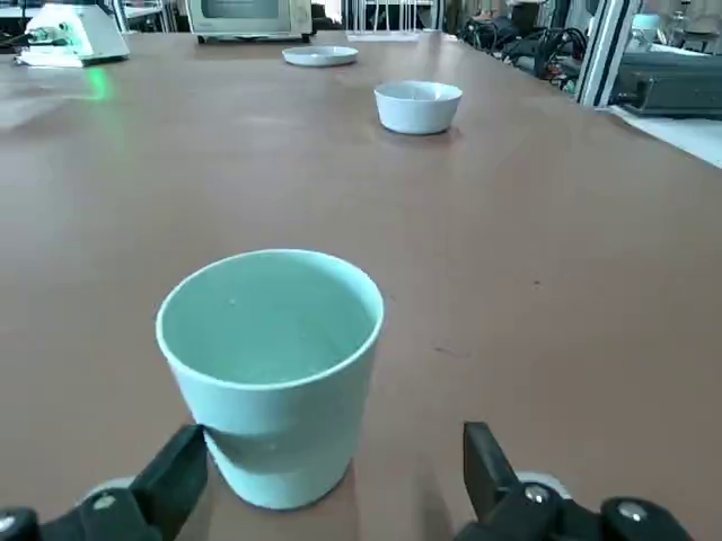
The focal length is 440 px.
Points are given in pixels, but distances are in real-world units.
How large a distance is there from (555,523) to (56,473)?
0.200m

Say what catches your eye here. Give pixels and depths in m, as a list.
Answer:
- cup (271,372): 0.199 m

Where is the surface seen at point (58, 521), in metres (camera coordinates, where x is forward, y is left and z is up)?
(0.094, 0.066, -0.054)

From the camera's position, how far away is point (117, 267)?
1.037 ft

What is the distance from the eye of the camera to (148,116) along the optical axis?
64.7 cm

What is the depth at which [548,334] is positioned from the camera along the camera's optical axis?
26.3 centimetres

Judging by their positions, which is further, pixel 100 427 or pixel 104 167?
pixel 104 167

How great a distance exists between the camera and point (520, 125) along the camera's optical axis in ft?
2.059

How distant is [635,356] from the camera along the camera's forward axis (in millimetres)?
248

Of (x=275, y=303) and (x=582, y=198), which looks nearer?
(x=275, y=303)

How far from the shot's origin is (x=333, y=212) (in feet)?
1.285

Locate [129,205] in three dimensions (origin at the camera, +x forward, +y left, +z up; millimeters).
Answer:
(400, 215, 61)

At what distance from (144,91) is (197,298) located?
77.4 centimetres

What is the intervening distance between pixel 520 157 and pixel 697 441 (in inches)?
15.06

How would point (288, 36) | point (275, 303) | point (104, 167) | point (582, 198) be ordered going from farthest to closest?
point (288, 36), point (104, 167), point (582, 198), point (275, 303)

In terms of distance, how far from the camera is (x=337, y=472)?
16.9 centimetres

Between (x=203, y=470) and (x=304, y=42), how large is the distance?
1.445 m

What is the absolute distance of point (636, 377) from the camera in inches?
9.24
